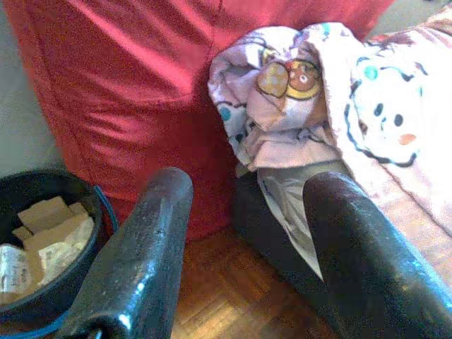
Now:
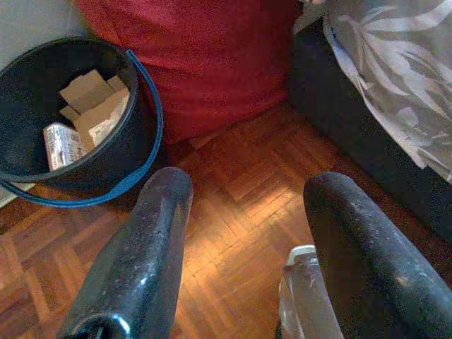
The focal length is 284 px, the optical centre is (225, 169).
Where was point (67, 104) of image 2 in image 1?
[22, 225]
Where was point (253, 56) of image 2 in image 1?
[203, 191]
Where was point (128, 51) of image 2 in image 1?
[95, 187]
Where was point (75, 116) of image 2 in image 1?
[27, 236]
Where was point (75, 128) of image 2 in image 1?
[24, 248]
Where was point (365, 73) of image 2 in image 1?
[288, 218]
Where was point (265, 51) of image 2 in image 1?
[213, 188]
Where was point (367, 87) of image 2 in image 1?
[291, 229]
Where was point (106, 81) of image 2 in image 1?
[68, 206]
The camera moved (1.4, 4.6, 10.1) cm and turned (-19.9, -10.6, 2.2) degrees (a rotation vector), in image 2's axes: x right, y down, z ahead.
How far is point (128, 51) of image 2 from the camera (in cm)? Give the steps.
In image 1: (95, 187)
Lens distortion: small
Corrected for the turn = (95, 187) rotated by (19.9, 10.6, -2.2) degrees = (150, 92)
Shift in y = 92 − 51 = 41 px
Pixels from centre = 92 − 169 = -77 px
Depth = (focal length × move down − pixels from centre × move ahead) ÷ shift = (284 × 4.6 − (-77) × 10.1) ÷ 41 = (1306.4 − (-777.7)) ÷ 41 = 2084.1 ÷ 41 = 50.8 cm
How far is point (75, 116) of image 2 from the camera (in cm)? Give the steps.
In image 1: (27, 236)
Lens distortion: small
Corrected for the turn = (27, 236) rotated by (19.9, 10.6, -2.2) degrees = (101, 140)
Shift in x = 101 − 75 = 26 px
Pixels from centre = 101 − 225 = -124 px
Depth = (focal length × move right − pixels from centre × move ahead) ÷ shift = (284 × 1.4 − (-124) × 10.1) ÷ 26 = (397.6 − (-1252.4)) ÷ 26 = 1650 ÷ 26 = 63.5 cm
